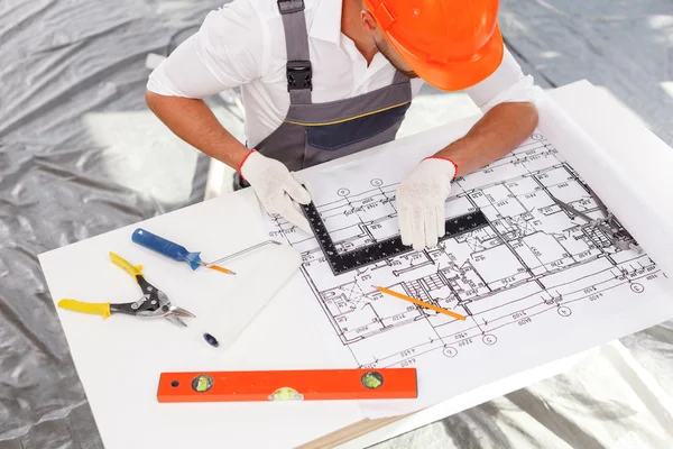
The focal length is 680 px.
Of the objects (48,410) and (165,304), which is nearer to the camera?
(165,304)

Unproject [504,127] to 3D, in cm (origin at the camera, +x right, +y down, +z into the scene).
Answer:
(52, -30, 213)

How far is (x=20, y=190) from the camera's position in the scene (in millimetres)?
3303

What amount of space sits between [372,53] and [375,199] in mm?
444

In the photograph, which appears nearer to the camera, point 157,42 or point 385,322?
point 385,322

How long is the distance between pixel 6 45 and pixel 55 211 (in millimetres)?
1325

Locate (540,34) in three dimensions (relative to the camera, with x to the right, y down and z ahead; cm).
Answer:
(121, -113, 408)

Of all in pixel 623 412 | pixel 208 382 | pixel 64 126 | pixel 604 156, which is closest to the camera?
pixel 208 382

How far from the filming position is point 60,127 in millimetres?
3557

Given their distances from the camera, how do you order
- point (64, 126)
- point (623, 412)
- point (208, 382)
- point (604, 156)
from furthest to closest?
1. point (64, 126)
2. point (623, 412)
3. point (604, 156)
4. point (208, 382)

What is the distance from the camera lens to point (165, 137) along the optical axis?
140 inches

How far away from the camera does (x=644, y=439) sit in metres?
2.49

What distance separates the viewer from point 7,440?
2.56 m

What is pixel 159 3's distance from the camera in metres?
4.20

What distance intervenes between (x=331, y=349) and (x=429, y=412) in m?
0.42

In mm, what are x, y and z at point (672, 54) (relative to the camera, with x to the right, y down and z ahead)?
(1937, -980, 3945)

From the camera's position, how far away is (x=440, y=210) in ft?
6.18

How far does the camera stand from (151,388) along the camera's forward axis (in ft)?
5.05

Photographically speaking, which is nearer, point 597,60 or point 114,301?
point 114,301

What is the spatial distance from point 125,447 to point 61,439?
1310mm

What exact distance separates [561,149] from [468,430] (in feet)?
3.61

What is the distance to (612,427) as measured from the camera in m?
2.52

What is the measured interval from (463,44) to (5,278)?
229 cm
